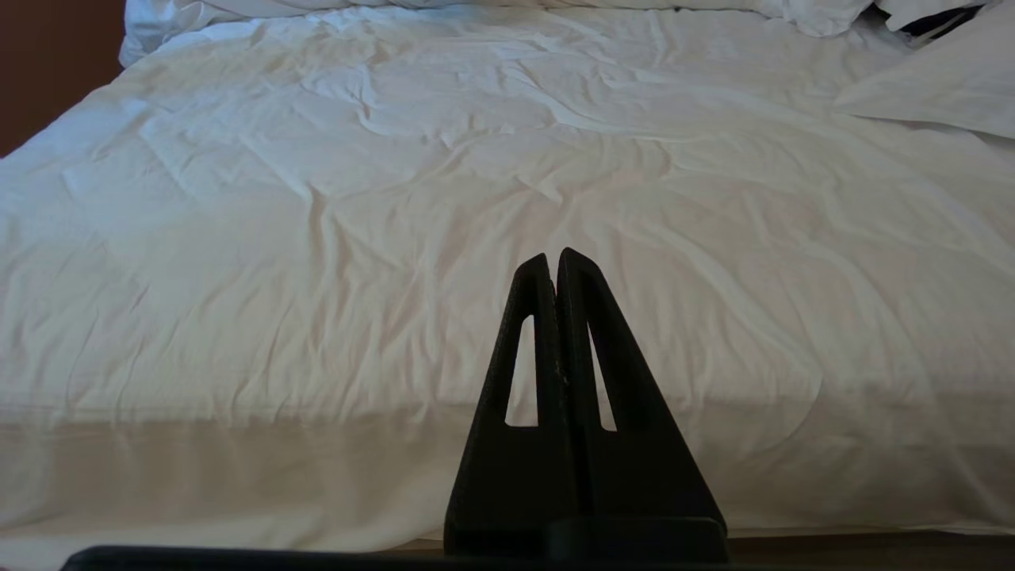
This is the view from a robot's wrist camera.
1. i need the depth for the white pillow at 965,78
65.1 cm
